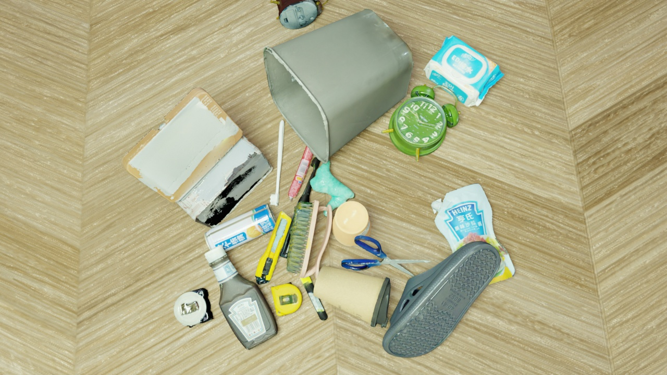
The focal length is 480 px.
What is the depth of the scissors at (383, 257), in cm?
88.0
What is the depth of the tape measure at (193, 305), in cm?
91.0
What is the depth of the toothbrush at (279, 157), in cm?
97.2
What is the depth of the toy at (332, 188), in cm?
94.2
